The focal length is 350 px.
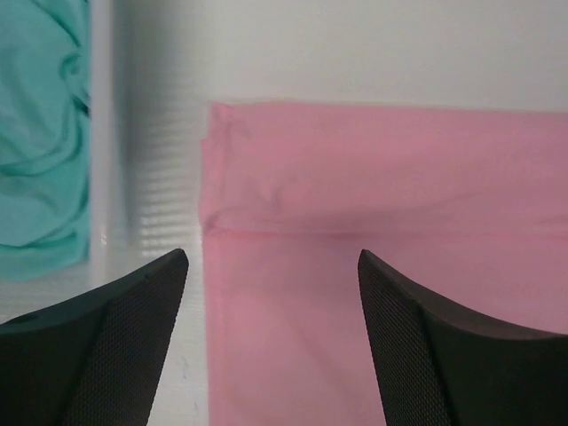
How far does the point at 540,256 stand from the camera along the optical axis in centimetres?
31.4

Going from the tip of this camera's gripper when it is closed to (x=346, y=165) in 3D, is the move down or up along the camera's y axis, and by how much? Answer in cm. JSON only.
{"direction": "up", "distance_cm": 6.3}

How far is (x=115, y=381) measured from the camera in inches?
3.48

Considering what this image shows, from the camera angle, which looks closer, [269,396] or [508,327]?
[508,327]

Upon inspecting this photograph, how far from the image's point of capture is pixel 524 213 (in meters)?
0.313

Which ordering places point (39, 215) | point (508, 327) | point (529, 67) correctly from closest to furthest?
point (508, 327) → point (39, 215) → point (529, 67)

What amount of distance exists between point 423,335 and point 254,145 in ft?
0.888

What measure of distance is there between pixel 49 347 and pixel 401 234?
0.972 feet

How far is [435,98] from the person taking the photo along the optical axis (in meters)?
0.320

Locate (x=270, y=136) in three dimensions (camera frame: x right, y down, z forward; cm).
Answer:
(-1.3, -7.5, 32.5)

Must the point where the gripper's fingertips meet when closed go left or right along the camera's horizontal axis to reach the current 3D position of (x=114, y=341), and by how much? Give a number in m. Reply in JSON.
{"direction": "left", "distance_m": 0.037}

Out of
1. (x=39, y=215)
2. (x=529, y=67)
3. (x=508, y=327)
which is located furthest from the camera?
(x=529, y=67)

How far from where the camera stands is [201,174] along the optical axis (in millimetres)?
327

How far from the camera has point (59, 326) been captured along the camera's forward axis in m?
0.070

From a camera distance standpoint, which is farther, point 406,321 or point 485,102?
point 485,102

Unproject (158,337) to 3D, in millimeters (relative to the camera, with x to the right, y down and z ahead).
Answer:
(-42, 41, 117)

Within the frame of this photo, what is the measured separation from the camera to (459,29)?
320 millimetres

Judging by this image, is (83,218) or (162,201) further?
(162,201)

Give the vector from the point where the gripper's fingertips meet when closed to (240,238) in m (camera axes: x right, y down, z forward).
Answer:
(-0.034, 0.004, 0.176)

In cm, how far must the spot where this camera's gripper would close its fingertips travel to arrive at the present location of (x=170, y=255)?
4.0

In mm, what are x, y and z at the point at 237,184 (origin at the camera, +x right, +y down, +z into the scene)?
(-43, -30, 326)

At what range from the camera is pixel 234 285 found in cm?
32.5

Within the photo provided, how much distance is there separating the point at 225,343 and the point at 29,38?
0.996 ft

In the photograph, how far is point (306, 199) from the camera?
32.3cm

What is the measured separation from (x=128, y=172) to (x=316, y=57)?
207mm

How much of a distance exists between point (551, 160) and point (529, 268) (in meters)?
0.101

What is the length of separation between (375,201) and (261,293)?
0.445 ft
